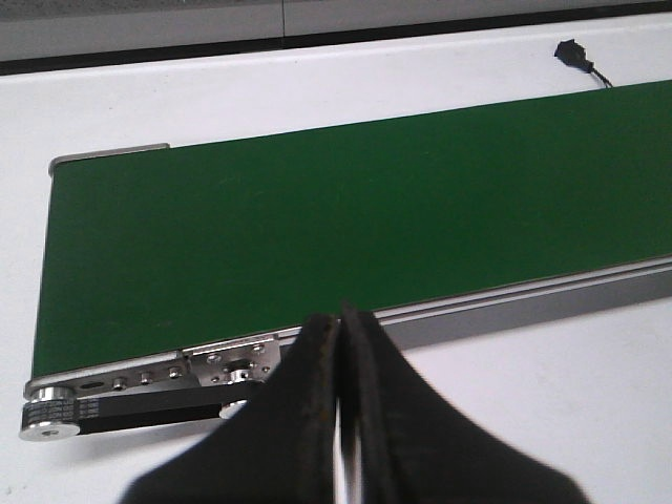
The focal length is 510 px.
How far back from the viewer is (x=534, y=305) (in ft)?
1.12

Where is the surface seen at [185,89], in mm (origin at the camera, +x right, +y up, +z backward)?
(-145, 132, -493)

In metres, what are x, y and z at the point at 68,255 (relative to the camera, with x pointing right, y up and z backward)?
(-0.160, -0.016, -0.310)

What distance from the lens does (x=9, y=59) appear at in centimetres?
49.4

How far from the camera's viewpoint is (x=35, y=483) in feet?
0.99

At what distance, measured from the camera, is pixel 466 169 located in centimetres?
35.7

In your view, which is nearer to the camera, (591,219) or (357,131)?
(591,219)

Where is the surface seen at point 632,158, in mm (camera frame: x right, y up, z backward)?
(209, 50, -366)

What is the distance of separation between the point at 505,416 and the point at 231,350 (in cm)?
18.1

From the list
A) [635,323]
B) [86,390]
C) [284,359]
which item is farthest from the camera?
[635,323]

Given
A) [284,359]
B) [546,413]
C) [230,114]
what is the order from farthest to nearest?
[230,114] → [546,413] → [284,359]

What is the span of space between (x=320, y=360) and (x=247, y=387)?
0.21m

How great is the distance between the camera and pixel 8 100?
0.48m

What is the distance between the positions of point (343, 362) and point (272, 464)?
4.9 cm

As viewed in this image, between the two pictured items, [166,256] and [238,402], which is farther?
[166,256]

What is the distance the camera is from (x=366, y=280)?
12.08 inches

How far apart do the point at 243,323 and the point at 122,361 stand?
0.07 meters

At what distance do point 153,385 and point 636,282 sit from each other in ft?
1.03

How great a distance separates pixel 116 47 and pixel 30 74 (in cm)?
8.3

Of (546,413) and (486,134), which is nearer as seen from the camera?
(546,413)

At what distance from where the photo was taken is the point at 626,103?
39.9cm

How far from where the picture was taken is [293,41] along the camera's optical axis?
537mm

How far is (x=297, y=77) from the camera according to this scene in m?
0.51
